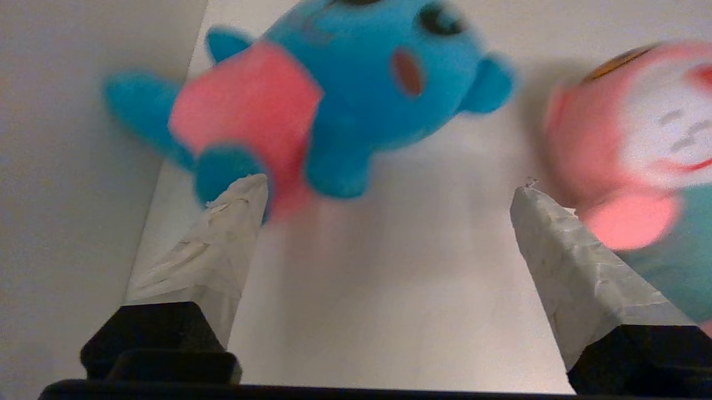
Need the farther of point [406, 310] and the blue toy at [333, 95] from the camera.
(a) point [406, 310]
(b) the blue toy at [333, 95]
(a)
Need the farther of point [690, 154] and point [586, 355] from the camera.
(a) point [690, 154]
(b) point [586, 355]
(a)
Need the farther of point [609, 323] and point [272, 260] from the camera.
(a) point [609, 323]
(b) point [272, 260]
(b)
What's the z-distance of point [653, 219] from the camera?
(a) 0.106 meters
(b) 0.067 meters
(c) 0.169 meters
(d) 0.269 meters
(c)
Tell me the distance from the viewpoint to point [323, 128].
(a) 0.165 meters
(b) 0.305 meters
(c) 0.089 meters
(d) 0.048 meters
(a)
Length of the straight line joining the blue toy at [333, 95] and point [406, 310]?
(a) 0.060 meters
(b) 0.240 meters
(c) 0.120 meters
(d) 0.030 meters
(c)
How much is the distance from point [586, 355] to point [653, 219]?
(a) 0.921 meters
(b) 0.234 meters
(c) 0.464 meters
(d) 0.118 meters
(d)
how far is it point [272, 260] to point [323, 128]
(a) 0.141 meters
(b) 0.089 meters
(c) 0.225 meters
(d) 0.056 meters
(b)
